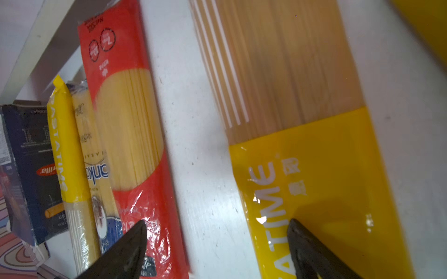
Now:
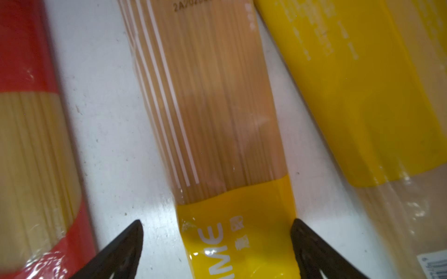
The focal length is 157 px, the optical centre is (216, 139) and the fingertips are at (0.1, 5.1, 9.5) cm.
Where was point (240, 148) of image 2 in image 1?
[294, 81]
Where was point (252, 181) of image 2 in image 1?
[309, 117]
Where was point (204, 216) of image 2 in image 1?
[254, 155]
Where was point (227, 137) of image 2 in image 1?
[279, 71]
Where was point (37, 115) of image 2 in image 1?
[138, 85]
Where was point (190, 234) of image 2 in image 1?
[241, 173]
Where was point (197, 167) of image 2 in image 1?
[246, 105]
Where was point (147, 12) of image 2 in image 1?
out of view
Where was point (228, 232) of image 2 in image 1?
[281, 174]
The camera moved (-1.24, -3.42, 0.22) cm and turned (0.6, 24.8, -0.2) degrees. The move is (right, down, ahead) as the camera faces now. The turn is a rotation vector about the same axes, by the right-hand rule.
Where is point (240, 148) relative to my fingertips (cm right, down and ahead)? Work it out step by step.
Same point in image 1: (294, 81)
Lens distortion: small
With the camera's turn undone = (294, 81) rotated by (-0.6, -24.8, 0.2) degrees = (220, 89)
Disparity in y = 89 − 148 = -59 px
Pixels from centre = 89 − 139 = -50 px
Depth = (focal length × move down − pixels from centre × move ahead) / disparity = (157 × (-3.42) − (-50) × 0.22) / (-59) = (-536.94 − (-11)) / (-59) = -525.94 / (-59) = 8.9 cm
Right of the camera = (x − centre x) × depth / focal length = (240 − 216) × 8.9 / 157 = 1.4 cm
Down from the camera = (y − centre y) × depth / focal length = (148 − 139) × 8.9 / 157 = 0.5 cm
Offset = (right, down, depth) − fingertips = (1.4, 0.5, 8.9) − (0.1, 5.1, 9.5) = (1.3, -4.6, -0.6) cm
Between the fingers? no
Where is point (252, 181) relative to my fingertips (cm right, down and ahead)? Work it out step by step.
Same point in image 1: (309, 117)
Lens distortion: small
With the camera's turn undone = (309, 117) rotated by (-0.6, -24.8, 0.2) degrees = (232, 122)
Disparity in y = 122 − 181 = -59 px
Pixels from centre = 122 − 139 = -17 px
Depth = (focal length × move down − pixels from centre × move ahead) / disparity = (157 × (-3.42) − (-17) × 0.22) / (-59) = (-536.94 − (-3.74)) / (-59) = -533.2 / (-59) = 9.0 cm
Right of the camera ≈ 2.1 cm
Down from the camera ≈ 2.2 cm
Offset = (right, down, depth) − fingertips = (2.1, 2.2, 9.0) − (0.1, 5.1, 9.5) = (2.0, -2.9, -0.5) cm
Between the fingers? no
